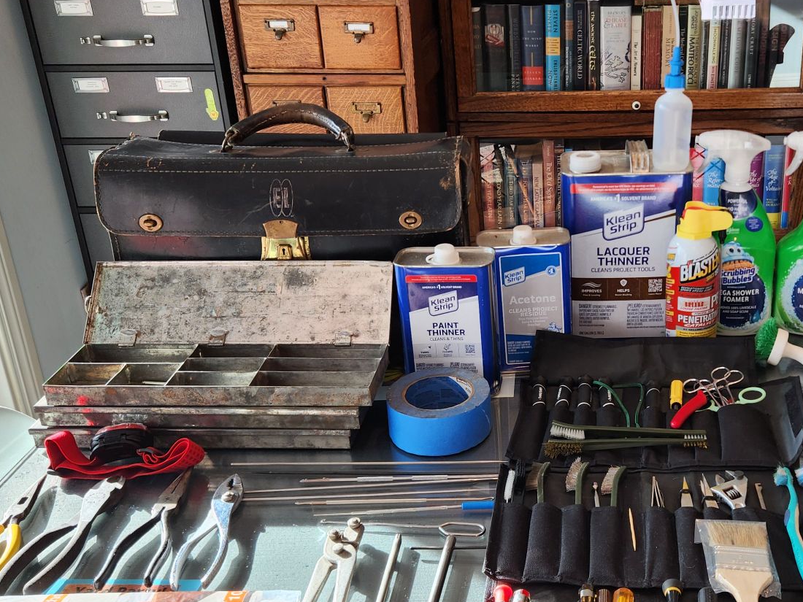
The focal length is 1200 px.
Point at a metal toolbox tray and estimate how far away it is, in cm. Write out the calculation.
Position in the image: (228, 349)
Edges: (47, 381), (385, 334)
Size in pixels = sqrt((385 - 47)^2 + (381 - 334)^2) = 341 px
Actual size ≈ 38.4 cm
Distance = focal length * actual size / size in pixels = 1200 * 38.4 / 341 = 135.1 cm
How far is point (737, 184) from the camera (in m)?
1.427
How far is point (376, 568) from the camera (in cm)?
110.6
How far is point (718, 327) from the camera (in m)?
1.450
